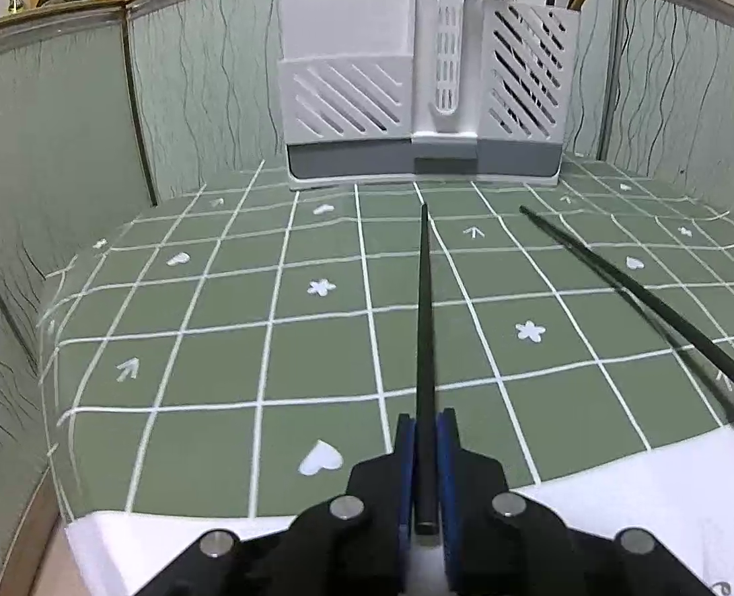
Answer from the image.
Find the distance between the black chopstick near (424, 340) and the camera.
16.9 centimeters

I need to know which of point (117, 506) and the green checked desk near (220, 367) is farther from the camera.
The green checked desk near (220, 367)

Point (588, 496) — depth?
11.3 centimeters

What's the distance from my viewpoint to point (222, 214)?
31.3 centimeters

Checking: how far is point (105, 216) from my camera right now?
69.1 centimeters

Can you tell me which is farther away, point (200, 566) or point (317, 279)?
Point (317, 279)

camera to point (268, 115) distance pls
69.3 centimeters

